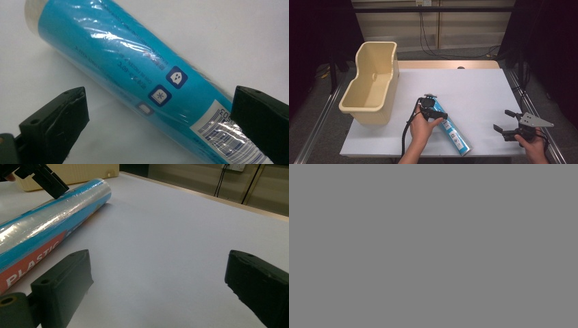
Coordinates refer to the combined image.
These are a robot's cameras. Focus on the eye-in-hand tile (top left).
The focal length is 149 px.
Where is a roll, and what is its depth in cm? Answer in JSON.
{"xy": [136, 68], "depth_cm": 9.3}
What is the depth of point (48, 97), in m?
0.124
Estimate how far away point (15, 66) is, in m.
0.122
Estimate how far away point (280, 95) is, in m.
0.197
